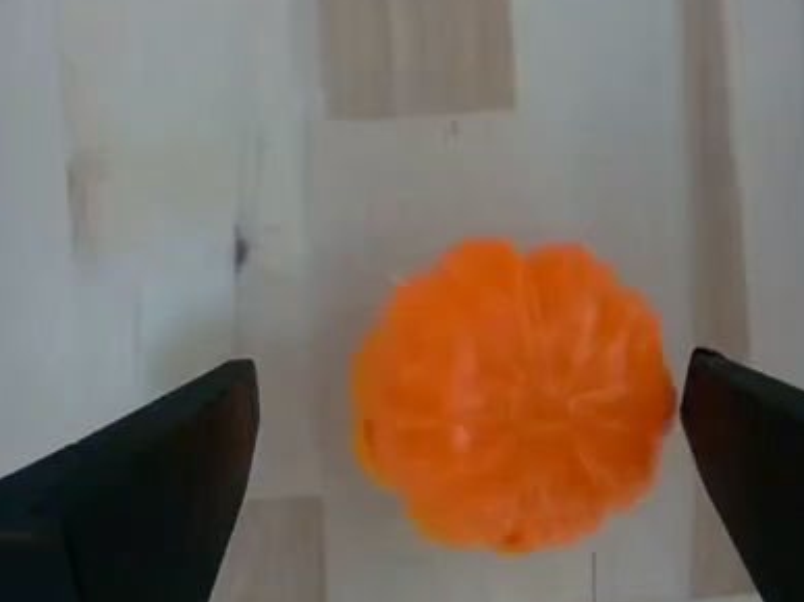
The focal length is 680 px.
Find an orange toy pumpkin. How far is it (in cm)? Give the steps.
Pixel: (514, 387)
Endpoints: (352, 396), (674, 396)
Apparent span = 674 - 352 = 322 px
Physical span ~ 5.0 cm
Distance = focal length * physical span / apparent span = 680 * 5.0 / 322 = 10.6 cm
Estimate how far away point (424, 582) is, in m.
0.131
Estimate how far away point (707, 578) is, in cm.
13.1
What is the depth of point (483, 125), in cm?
13.1
